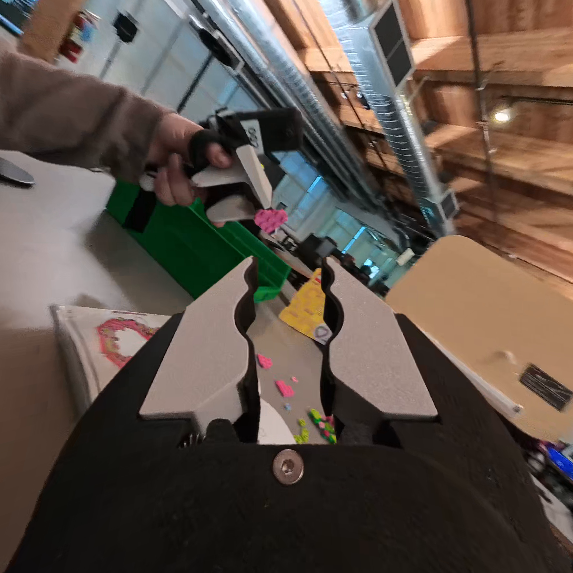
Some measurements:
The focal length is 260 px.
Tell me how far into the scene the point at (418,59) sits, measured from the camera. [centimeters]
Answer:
284.6 centimeters.
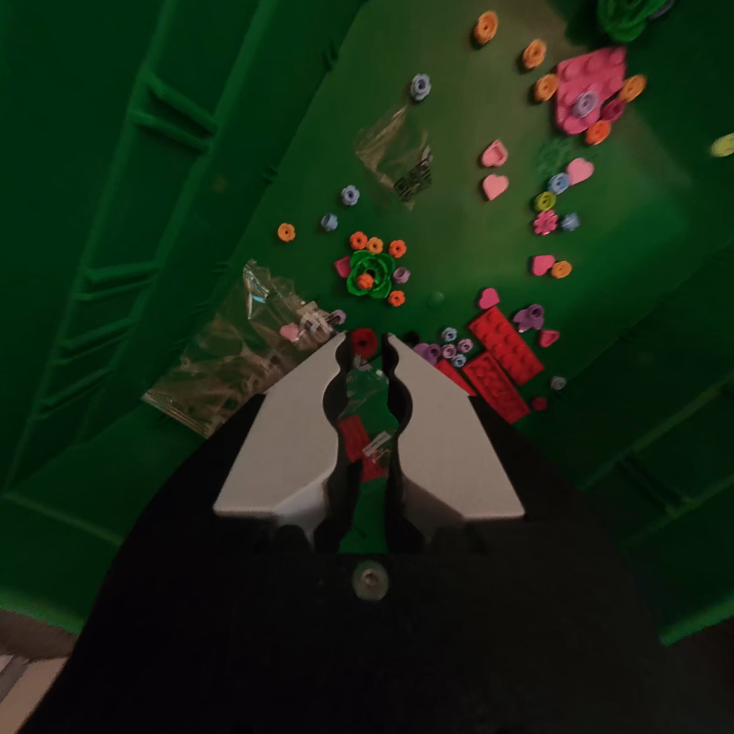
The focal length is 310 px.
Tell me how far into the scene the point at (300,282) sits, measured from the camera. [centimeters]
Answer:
15.0 centimeters.
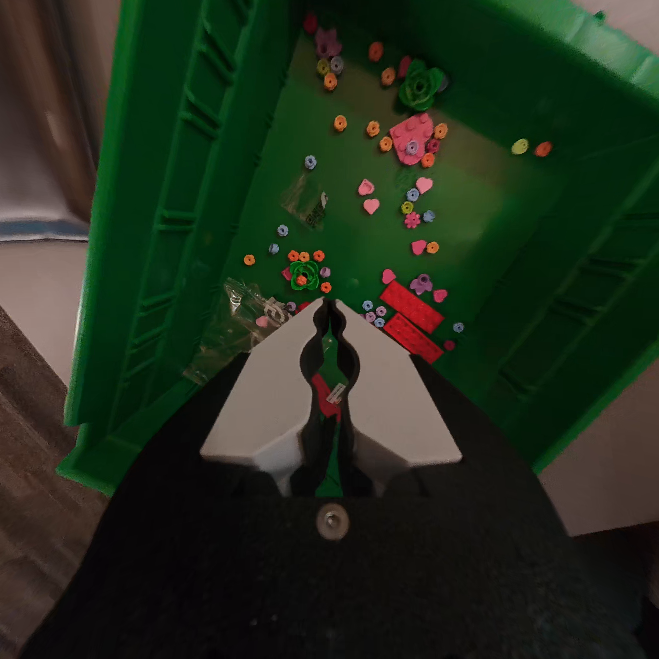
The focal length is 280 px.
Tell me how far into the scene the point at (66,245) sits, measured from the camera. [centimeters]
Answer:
21.1 centimeters.
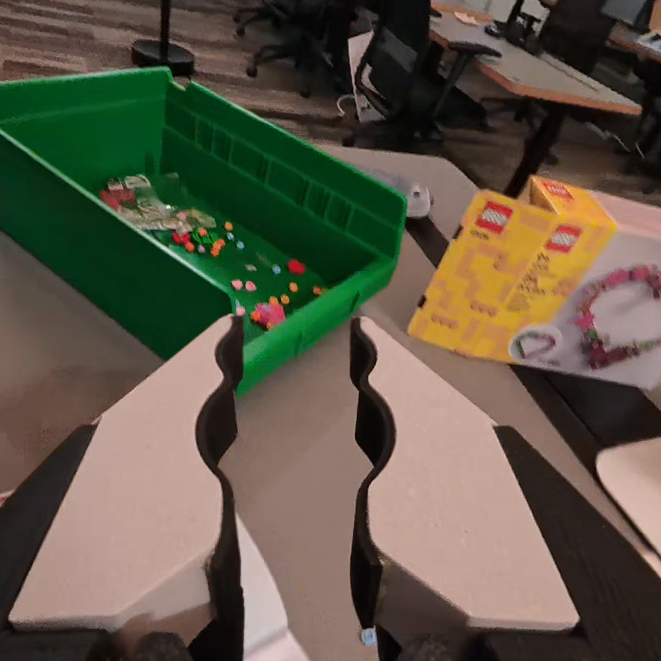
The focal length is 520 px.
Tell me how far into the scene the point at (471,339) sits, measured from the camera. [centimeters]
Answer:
45.4 centimeters.
